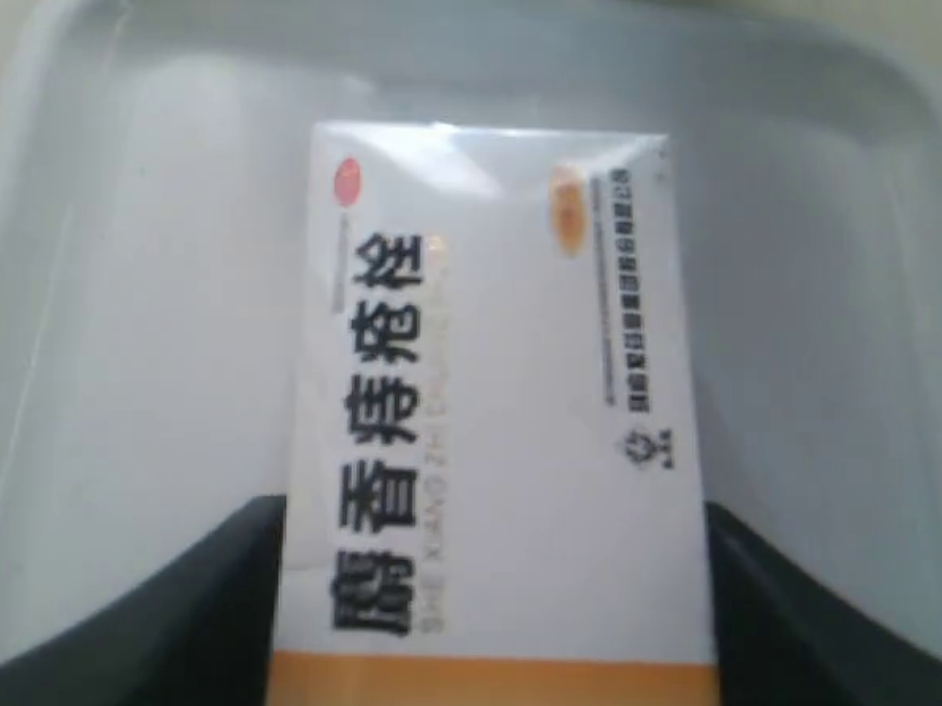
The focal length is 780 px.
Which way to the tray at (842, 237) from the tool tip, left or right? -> right
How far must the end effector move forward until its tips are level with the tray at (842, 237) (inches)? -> 2.3 in
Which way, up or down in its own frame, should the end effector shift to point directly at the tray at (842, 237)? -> up
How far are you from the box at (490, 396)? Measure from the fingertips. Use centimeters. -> 3.3 cm
